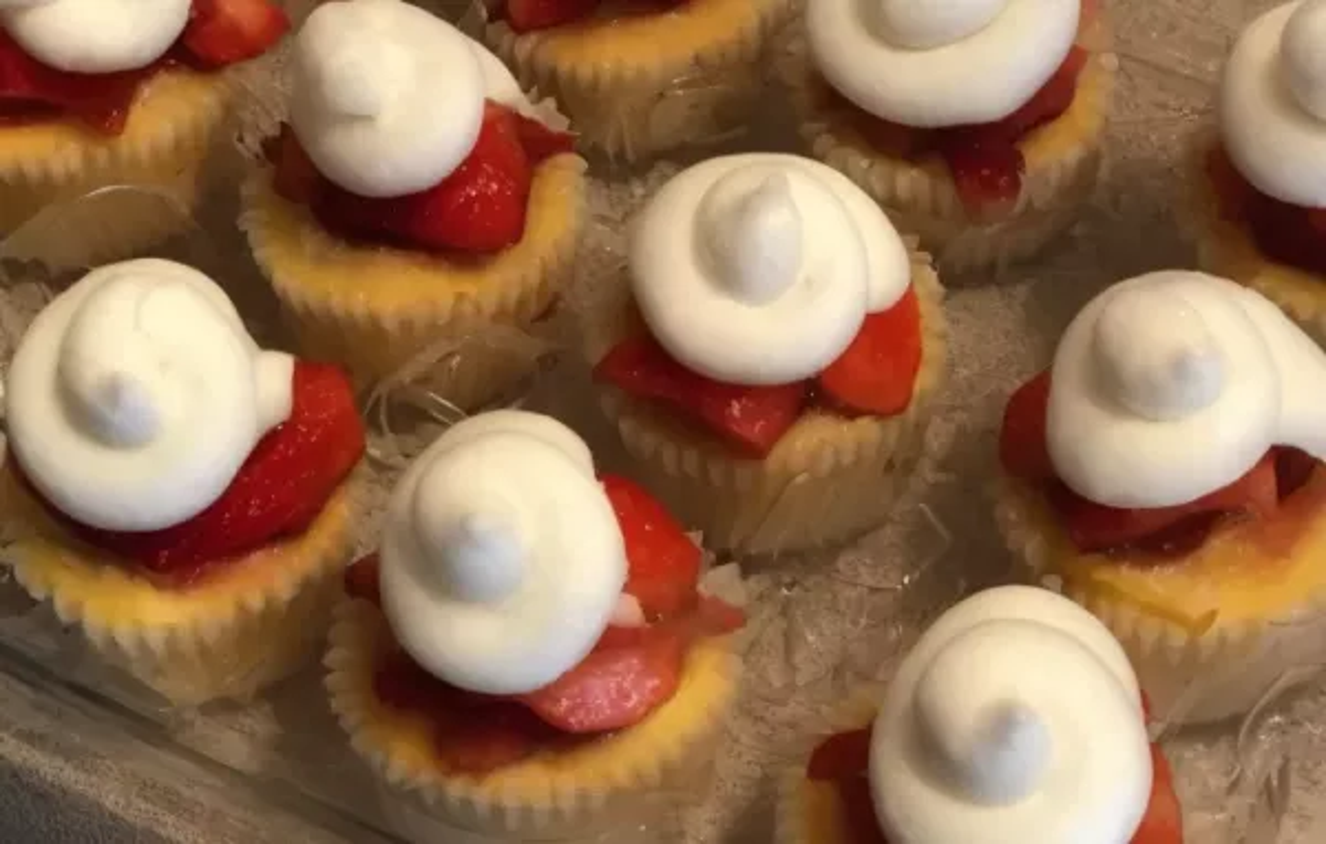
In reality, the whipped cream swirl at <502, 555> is 2 in wide.
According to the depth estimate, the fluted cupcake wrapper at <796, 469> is 20 in from the camera.
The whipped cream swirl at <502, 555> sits 18 in from the camera.
